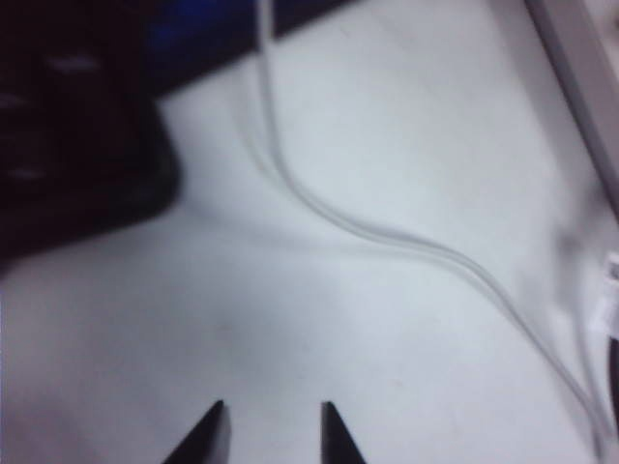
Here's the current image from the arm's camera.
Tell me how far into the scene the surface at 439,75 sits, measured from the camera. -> 19.8 centimeters
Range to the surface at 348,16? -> 18.6 centimeters
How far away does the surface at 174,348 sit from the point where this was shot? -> 14.8 centimeters
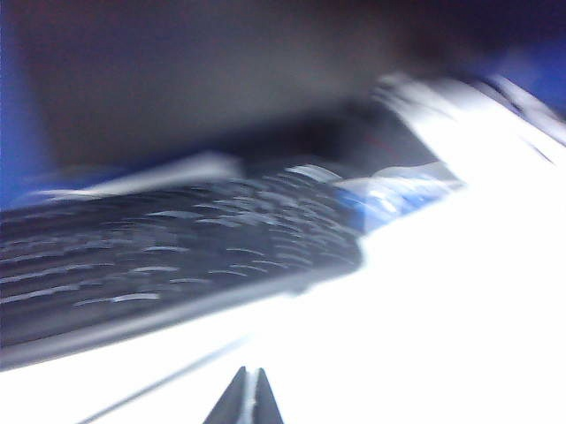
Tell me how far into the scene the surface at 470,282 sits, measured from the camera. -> 39.7 centimeters
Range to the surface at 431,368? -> 33.8 centimeters
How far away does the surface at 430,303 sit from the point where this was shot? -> 37.8 centimeters
